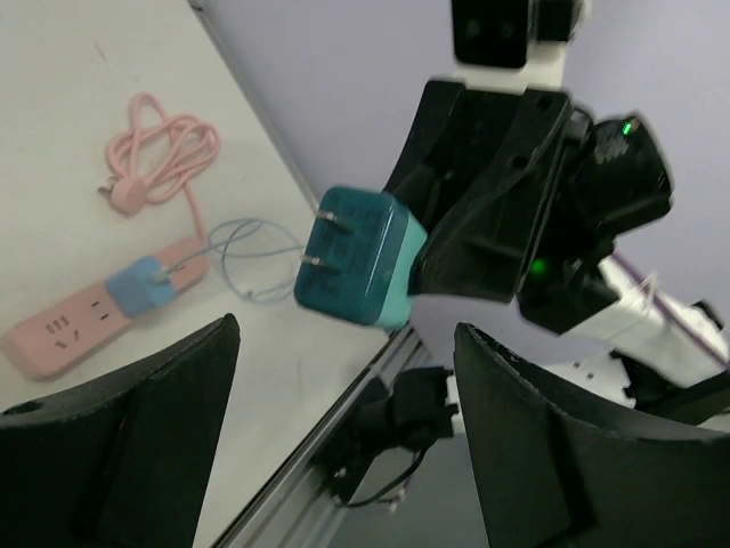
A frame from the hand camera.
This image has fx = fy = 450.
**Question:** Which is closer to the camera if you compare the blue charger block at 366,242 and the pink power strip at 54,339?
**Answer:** The blue charger block.

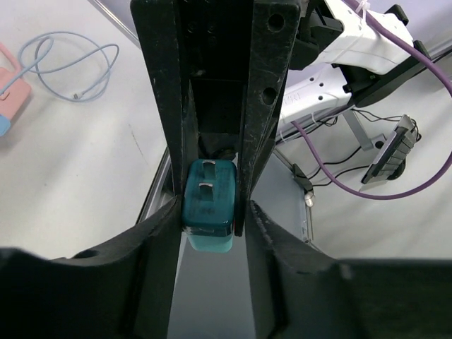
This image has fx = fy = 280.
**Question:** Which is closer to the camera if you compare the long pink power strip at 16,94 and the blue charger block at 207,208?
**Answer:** The blue charger block.

